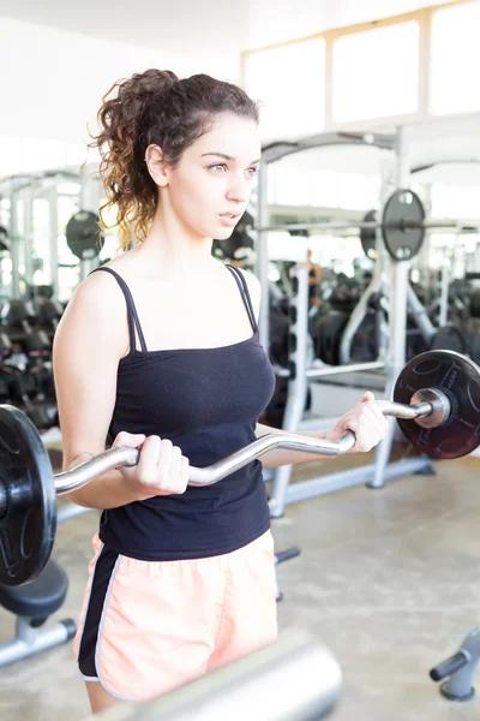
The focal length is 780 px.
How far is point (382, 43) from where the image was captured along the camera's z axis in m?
5.97

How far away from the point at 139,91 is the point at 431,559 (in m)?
2.33

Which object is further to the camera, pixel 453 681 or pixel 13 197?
pixel 13 197

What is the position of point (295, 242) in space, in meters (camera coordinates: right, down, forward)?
(0.44, -0.93, 6.13)

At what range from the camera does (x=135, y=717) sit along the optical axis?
0.35 metres

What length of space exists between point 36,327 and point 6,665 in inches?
107

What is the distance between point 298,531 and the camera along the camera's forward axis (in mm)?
3209

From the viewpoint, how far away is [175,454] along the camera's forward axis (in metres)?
0.68

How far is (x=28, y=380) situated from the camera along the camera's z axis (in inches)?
155

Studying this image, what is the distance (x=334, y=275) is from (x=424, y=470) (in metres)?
1.91

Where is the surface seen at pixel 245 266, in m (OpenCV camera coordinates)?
(0.03, -0.48, 4.02)

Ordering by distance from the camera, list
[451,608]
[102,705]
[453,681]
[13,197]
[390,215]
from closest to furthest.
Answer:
[102,705] < [453,681] < [451,608] < [390,215] < [13,197]

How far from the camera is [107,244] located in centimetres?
572

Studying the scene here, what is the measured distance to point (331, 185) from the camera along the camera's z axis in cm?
667

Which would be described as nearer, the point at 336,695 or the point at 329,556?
the point at 336,695

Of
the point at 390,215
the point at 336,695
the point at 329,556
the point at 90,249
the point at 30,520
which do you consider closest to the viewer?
the point at 336,695

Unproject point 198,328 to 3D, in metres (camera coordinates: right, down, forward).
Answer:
(-0.05, -0.04, 0.98)

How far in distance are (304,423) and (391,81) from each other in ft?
11.2

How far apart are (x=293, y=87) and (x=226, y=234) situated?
20.2 feet

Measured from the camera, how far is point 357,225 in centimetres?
366

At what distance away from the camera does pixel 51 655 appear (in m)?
2.18

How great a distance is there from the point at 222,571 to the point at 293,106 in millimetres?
6251

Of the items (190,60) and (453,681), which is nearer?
(453,681)
